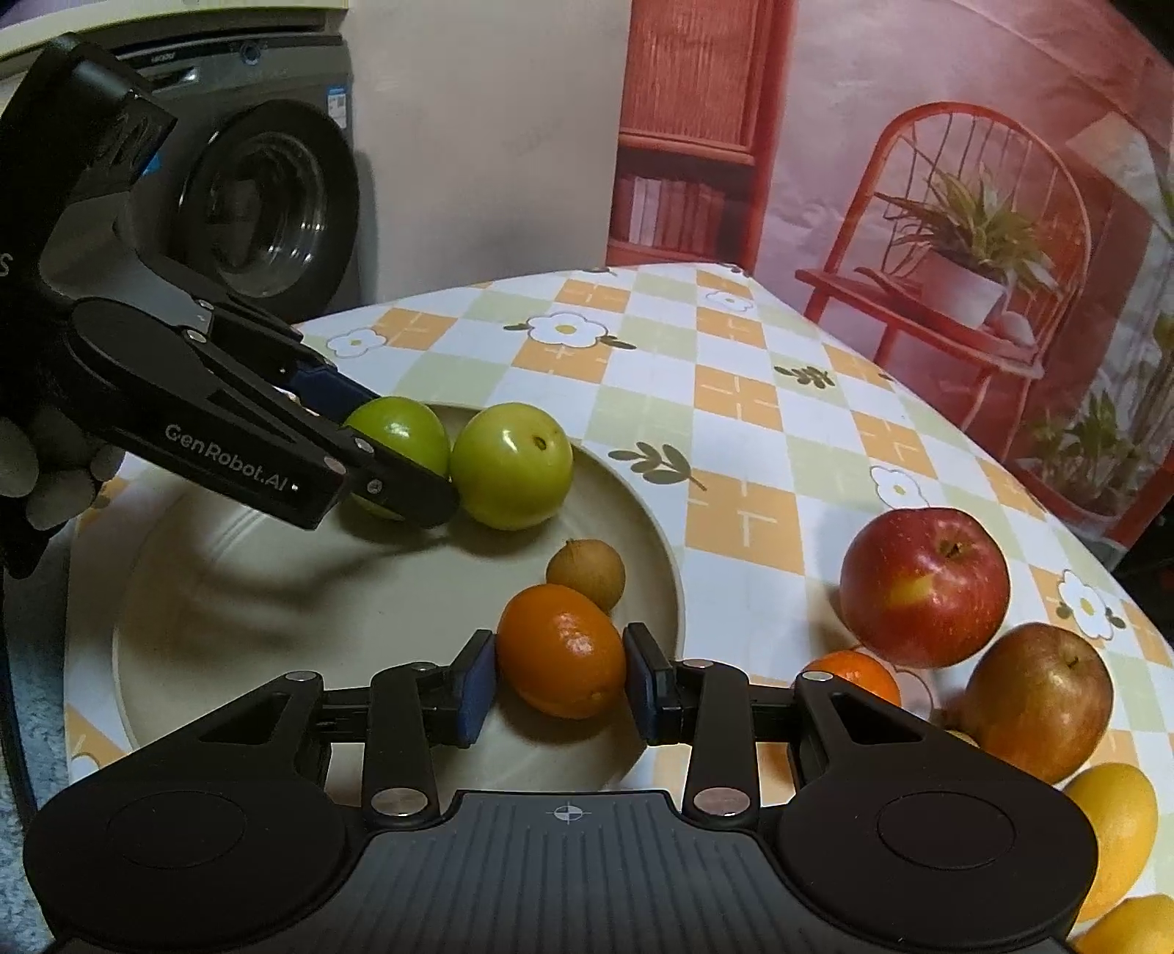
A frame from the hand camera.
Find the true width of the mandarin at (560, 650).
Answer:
That'd be about 0.037 m.
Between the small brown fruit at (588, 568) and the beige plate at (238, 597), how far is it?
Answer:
About 0.131 m.
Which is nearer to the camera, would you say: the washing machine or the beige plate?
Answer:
The beige plate is closer to the camera.
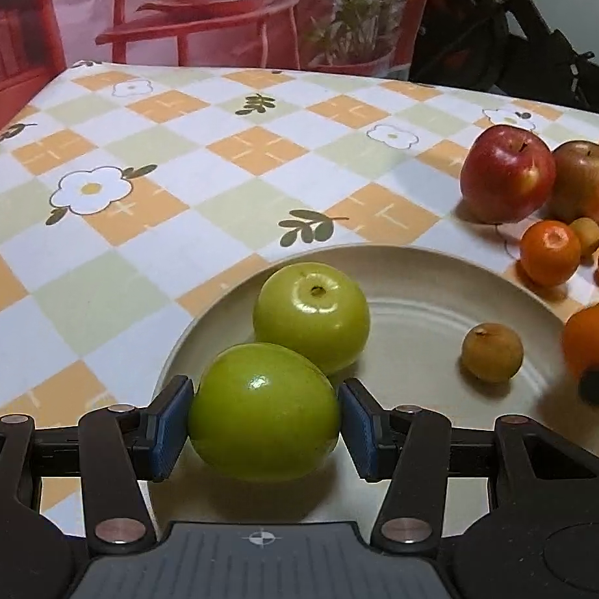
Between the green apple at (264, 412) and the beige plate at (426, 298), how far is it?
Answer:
About 0.132 m.
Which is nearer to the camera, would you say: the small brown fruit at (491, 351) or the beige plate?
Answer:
The small brown fruit is closer to the camera.
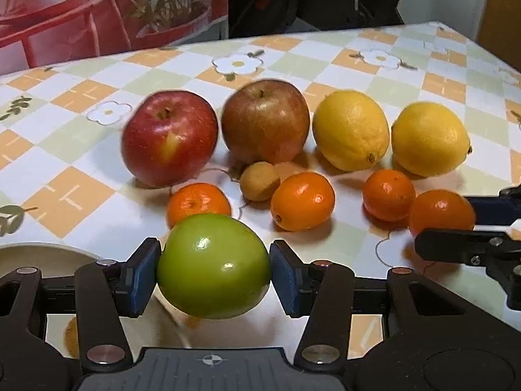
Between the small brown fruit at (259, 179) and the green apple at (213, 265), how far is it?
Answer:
About 0.111 m.
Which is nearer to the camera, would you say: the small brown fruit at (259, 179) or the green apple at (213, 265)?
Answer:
The green apple is closer to the camera.
